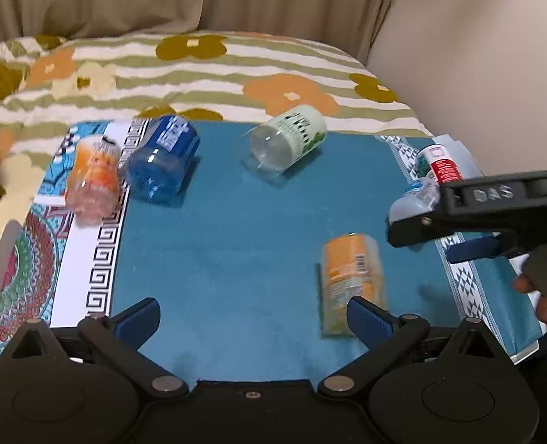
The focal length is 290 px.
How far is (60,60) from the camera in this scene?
780 millimetres

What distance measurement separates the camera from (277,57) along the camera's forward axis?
3.198ft

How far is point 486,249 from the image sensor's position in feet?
0.700

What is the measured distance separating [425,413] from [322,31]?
5.382ft

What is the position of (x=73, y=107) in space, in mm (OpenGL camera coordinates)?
(-574, 344, -649)

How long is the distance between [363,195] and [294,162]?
0.108 meters

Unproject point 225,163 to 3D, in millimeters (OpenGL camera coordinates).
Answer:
(-61, 75, -362)

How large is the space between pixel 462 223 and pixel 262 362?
0.634 ft

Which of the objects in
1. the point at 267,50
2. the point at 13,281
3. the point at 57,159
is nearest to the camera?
the point at 13,281

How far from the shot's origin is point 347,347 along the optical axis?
0.256m

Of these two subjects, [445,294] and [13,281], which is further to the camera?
[445,294]

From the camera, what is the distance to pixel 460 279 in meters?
0.335

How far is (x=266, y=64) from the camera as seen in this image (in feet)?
3.040

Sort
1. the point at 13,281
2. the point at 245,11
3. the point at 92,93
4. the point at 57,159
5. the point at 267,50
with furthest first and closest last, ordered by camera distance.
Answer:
the point at 245,11 → the point at 267,50 → the point at 92,93 → the point at 57,159 → the point at 13,281

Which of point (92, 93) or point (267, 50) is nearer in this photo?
point (92, 93)

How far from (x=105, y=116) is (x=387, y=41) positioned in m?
1.292

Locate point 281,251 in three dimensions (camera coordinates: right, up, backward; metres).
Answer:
(0.008, -0.031, -0.304)

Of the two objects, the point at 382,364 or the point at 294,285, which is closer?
the point at 382,364

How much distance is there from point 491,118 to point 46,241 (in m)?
1.171

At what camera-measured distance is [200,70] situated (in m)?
0.840

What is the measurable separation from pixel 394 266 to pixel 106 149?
1.167 feet

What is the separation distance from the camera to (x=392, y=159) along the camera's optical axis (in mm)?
448

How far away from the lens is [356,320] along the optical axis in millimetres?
132
